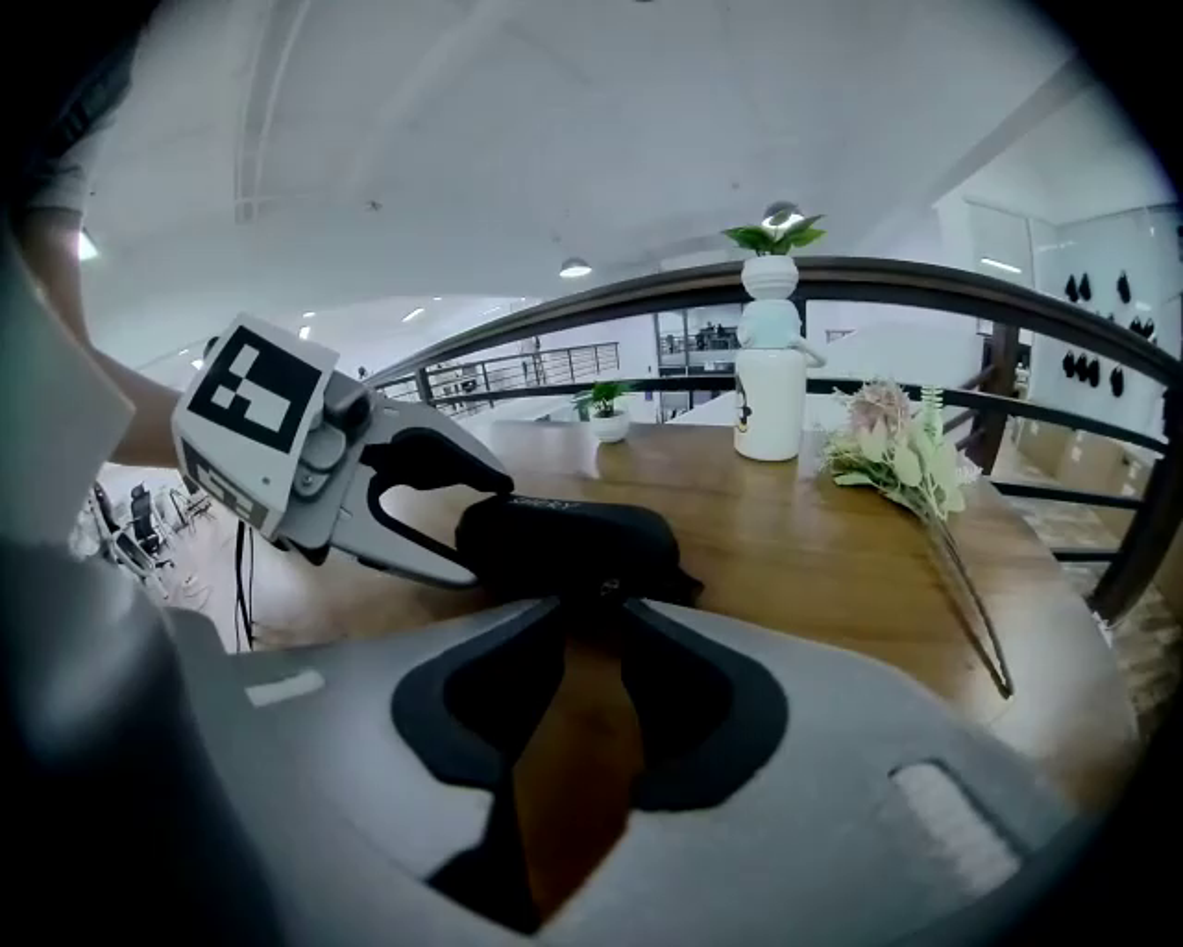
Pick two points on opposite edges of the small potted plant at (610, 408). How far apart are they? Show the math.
Physical span ≈ 8.7 cm
Opposite edges: (596, 385), (626, 434)
Apparent span = √((626 − 596)² + (434 − 385)²) = 57 px
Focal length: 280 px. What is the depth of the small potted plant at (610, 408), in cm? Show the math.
Depth = focal length × physical span / apparent span = 280 × 8.7 / 57 = 42.7 cm
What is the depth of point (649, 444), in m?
0.41
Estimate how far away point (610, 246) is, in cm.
397.1
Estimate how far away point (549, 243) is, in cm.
369.5
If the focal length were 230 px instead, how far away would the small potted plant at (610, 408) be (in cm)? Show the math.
Depth = focal length × physical span / apparent span = 230 × 8.7 / 57 = 35.1 cm
